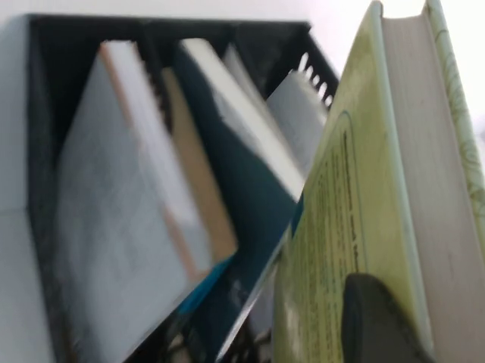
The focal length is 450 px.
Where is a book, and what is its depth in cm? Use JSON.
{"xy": [135, 249], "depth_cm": 32.2}
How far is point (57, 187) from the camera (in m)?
0.44
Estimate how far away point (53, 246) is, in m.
0.42
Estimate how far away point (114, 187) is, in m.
0.34
